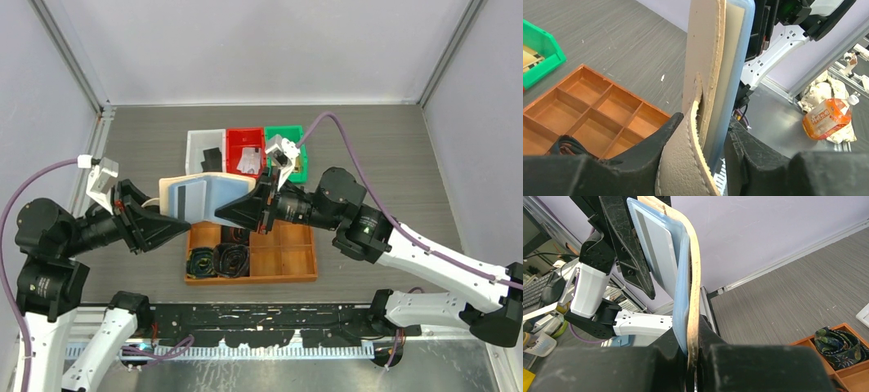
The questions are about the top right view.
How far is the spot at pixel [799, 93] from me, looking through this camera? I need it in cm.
92.3 cm
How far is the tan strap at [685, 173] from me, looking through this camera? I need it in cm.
7.9 cm
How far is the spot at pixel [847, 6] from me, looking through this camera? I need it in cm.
46.3 cm
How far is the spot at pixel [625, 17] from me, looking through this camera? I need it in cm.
81.2 cm
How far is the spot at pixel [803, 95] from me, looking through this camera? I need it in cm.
92.4 cm
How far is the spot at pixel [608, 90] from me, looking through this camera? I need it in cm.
56.8 cm
